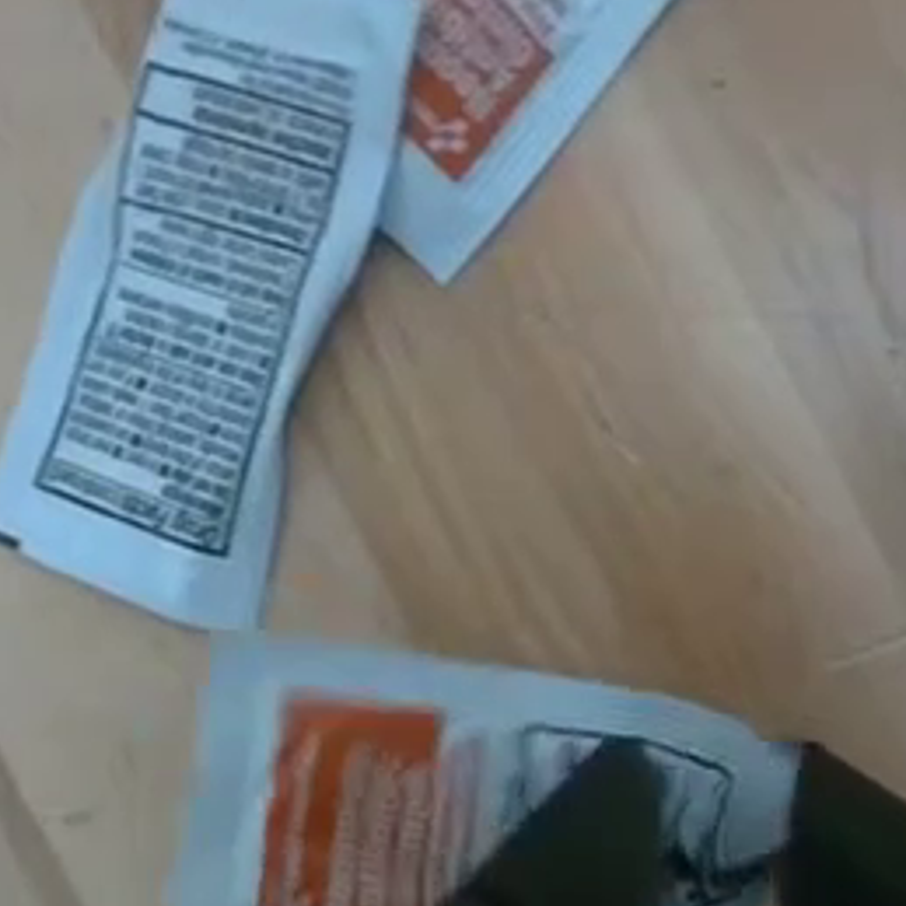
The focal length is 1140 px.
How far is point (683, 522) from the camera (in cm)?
8.5
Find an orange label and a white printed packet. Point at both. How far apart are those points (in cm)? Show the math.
Orange label: at (480, 43), depth ≈ 8.1 cm
White printed packet: at (379, 757), depth ≈ 8.2 cm
Offset in the image plane ≈ 5.2 cm
Depth offset = 8.2 − 8.1 = 0.1 cm
Straight-line distance = √(offset in the image plane² + depth offset²) = √(5.2² + 0.1²) = 5.2 cm
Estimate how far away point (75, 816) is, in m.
0.08
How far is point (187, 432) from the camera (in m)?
0.09
